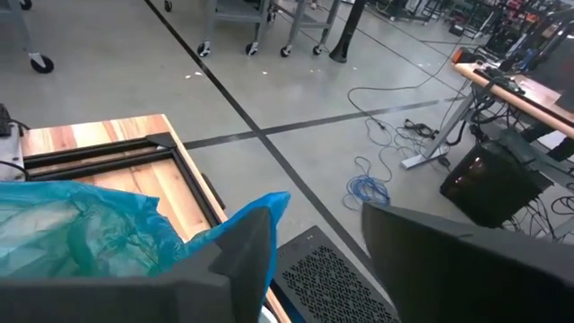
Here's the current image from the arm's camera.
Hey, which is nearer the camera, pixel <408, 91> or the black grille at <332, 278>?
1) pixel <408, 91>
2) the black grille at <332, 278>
2) the black grille at <332, 278>
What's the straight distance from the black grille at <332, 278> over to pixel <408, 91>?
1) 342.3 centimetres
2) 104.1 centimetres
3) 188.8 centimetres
1) 342.3 centimetres
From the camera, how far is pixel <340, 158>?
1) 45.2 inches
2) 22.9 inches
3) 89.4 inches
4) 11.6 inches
3) 89.4 inches
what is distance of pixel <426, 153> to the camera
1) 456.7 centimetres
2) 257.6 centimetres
2) 257.6 centimetres
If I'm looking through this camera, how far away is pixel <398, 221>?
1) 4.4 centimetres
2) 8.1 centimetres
2) 8.1 centimetres
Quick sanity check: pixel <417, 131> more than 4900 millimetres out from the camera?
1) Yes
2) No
2) No
